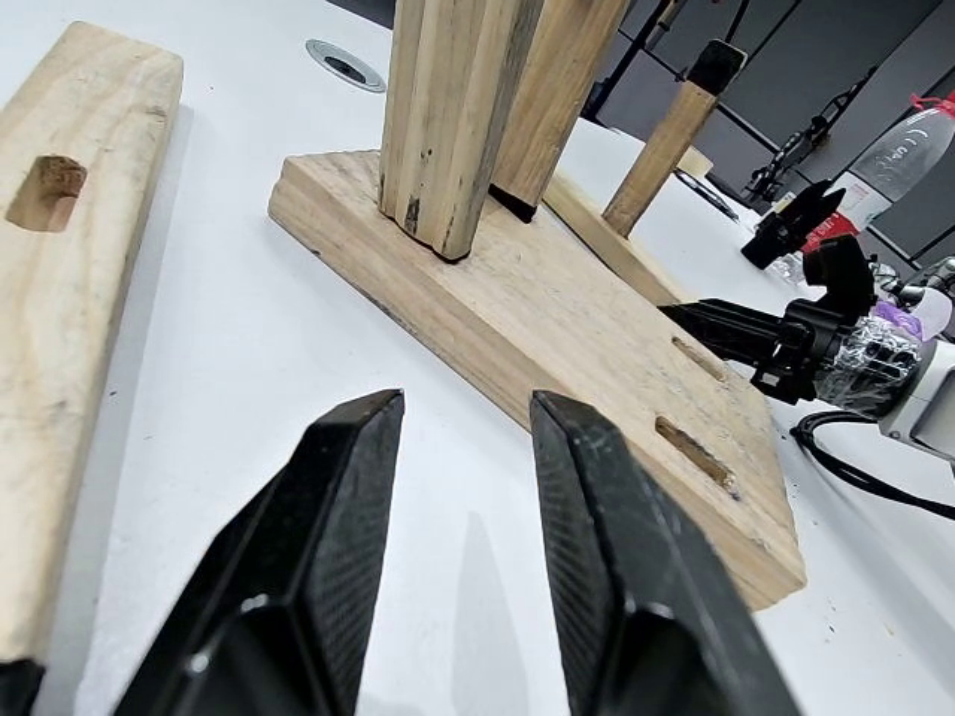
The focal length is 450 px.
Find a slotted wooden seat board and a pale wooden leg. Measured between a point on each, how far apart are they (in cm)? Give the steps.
Slotted wooden seat board: pixel (528, 313), depth ≈ 18.6 cm
Pale wooden leg: pixel (458, 51), depth ≈ 14.0 cm
Gap in the image plane ≈ 7.9 cm
Depth gap = 18.6 - 14.0 = 4.6 cm
Total distance = √(gap in the image plane² + depth gap²) = √(7.9² + 4.6²) = 9.1 cm
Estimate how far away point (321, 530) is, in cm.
5.8
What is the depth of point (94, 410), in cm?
9.2
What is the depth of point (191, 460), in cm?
11.3
